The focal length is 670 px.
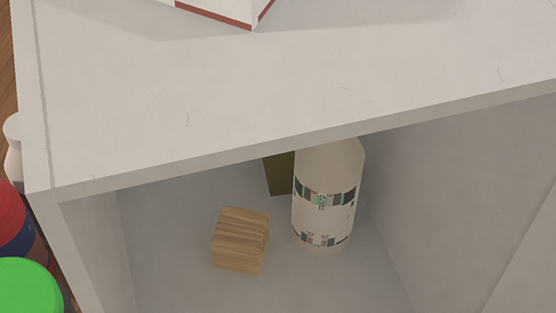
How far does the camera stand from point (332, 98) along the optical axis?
0.26m

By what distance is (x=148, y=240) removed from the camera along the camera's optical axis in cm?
57.9

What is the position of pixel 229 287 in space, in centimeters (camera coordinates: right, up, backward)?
(-4.0, -10.8, -55.3)

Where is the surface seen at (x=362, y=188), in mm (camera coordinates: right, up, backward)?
(76, -29, -608)

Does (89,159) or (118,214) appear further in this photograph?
(118,214)

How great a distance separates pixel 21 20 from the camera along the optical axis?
281 mm

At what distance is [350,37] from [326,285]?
0.32 meters

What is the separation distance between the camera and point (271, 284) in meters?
0.56

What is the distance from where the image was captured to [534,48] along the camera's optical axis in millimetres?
274

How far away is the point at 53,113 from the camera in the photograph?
0.25 meters

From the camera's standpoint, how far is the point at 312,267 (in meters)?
0.57

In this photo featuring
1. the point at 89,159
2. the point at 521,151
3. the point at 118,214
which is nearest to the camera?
the point at 89,159

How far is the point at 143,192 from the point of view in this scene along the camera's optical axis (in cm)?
61.1

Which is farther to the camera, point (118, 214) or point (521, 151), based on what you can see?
point (118, 214)

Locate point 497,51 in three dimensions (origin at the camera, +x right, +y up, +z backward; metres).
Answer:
(0.088, 0.042, -0.273)

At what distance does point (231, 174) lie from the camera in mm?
625

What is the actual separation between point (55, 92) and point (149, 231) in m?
0.34

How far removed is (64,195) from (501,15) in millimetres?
191

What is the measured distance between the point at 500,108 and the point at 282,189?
282 mm

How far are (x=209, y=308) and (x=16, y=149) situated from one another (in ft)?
0.64

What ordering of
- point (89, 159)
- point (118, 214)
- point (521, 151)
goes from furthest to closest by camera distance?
point (118, 214) > point (521, 151) > point (89, 159)

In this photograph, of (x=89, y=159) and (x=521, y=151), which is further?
(x=521, y=151)

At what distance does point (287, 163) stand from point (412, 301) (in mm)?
152
